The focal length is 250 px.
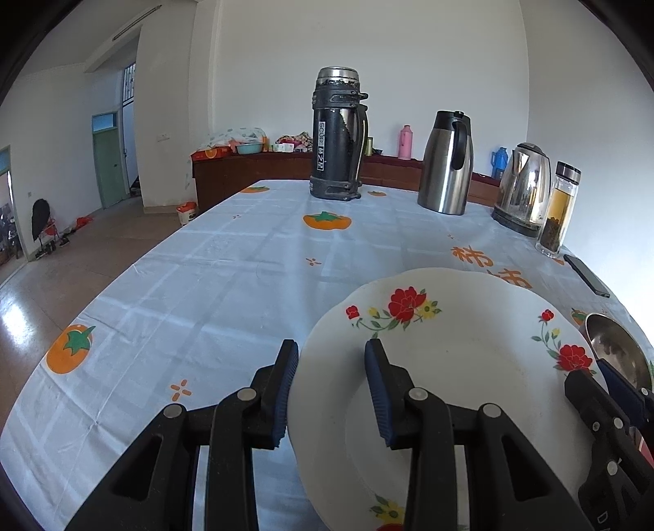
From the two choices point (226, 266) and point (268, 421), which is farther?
point (226, 266)

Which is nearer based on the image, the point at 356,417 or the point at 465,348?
the point at 356,417

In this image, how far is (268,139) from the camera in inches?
93.50

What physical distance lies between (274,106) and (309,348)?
2868 mm

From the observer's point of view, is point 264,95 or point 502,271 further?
point 264,95

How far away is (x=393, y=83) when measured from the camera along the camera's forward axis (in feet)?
6.080

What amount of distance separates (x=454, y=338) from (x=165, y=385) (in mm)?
210

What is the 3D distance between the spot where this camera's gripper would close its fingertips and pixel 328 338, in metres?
0.014

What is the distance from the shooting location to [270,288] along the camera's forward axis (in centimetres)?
26.7

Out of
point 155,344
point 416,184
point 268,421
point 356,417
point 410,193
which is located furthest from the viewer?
point 416,184

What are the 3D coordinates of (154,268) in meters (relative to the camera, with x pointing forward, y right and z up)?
(0.297, -0.251, 0.019)

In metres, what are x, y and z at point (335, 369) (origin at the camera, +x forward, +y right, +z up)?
(0.109, 0.003, -0.040)

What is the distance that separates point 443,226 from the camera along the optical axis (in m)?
0.466

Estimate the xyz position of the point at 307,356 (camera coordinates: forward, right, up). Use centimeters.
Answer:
(10.7, -1.0, -3.3)

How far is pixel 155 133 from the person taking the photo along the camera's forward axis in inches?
94.53

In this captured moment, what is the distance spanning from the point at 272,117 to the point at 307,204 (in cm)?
241.4

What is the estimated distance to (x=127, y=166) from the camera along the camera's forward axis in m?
3.959

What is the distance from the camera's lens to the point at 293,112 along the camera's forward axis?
2196mm

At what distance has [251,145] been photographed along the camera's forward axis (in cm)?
219.4

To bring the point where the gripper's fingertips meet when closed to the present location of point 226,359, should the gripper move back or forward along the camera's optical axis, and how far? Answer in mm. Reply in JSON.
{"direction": "forward", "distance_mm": 53}

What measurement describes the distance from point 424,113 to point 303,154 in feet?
4.250

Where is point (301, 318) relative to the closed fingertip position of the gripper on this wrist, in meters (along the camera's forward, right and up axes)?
(0.098, -0.026, 0.000)

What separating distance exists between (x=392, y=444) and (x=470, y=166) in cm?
62.4

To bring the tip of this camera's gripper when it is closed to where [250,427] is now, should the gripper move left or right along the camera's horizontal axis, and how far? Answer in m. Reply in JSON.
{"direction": "left", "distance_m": 0.024}

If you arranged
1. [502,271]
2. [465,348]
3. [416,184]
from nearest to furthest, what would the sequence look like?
[465,348]
[502,271]
[416,184]

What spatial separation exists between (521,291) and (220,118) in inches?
126.98

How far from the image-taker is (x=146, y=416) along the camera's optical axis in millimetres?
125
